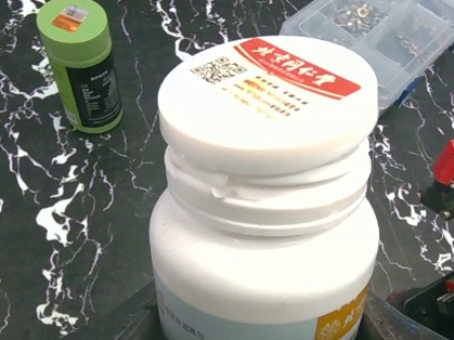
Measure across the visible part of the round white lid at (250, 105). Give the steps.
Actual size ≈ 3.7 cm
Opposite edges: (158, 105), (377, 105)
Apparent size = 377 − 158 = 219 px
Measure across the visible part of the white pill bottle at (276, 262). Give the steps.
Actual size ≈ 4.3 cm
Opposite edges: (153, 262), (374, 262)
Apparent size = 374 − 153 = 221 px
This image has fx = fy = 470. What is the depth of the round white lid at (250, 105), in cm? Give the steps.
Depth = focal length × actual size ÷ apparent size = 470 × 3.7 ÷ 219 = 7.9 cm
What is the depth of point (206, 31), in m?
0.503
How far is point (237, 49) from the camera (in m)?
0.091
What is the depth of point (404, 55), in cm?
47.1
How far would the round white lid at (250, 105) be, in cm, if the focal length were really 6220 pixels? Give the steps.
Depth = focal length × actual size ÷ apparent size = 6220 × 3.7 ÷ 219 = 105.1 cm
